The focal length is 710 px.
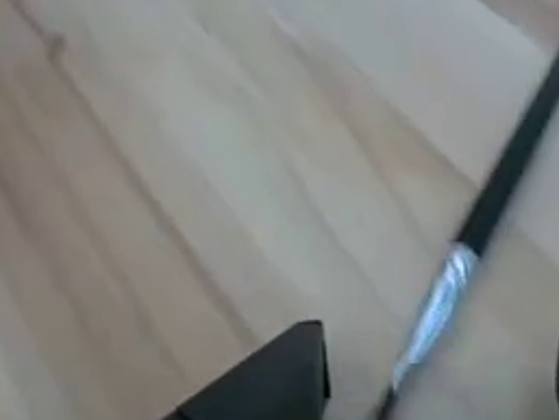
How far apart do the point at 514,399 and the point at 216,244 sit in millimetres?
57

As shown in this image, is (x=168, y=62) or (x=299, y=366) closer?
(x=299, y=366)

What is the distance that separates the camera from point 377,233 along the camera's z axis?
5.09 inches

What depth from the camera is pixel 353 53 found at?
0.162 meters

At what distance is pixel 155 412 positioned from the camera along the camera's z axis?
10.8 centimetres

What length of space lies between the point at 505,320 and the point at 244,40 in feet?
0.284

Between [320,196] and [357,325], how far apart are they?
1.11 inches

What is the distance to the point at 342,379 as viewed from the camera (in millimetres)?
112

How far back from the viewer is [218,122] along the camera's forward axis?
147 millimetres

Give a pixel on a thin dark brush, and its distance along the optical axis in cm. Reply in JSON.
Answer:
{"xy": [503, 199], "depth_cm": 13.3}

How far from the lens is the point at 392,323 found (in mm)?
118

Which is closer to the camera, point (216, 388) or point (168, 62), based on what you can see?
point (216, 388)

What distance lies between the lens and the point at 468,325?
11.8 cm

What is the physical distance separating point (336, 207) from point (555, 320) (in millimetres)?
45

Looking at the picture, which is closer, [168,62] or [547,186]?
[547,186]

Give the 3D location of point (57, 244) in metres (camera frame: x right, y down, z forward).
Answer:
(-0.038, 0.006, 0.128)

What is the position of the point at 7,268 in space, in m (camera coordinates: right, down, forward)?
(-0.045, 0.010, 0.125)

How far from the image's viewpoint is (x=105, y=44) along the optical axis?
0.531 ft
